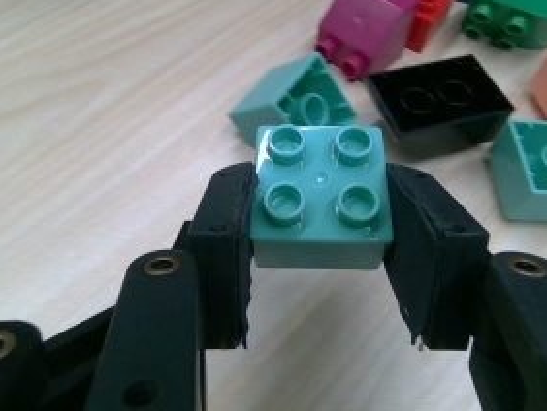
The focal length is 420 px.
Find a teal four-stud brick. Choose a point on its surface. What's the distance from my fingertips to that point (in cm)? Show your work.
Where the fingertips would meet: pixel (318, 206), depth ~ 11.4 cm
Teal four-stud brick: pixel (319, 196), depth ~ 10.0 cm
Forward = object depth - fingertip depth = 10.0 - 11.4 = -1.4 cm
Right of the fingertips ~ -0.1 cm
Down from the fingertips ~ -0.3 cm
Distance = sqrt(forward**2 + right**2 + down**2) = sqrt((-1.4)**2 + (-0.1)**2 + (-0.3)**2) = 1.4 cm
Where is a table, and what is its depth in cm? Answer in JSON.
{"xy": [47, 121], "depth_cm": 17.8}
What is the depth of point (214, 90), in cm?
19.0
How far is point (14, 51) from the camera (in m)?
0.201
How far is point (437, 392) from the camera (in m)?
0.124
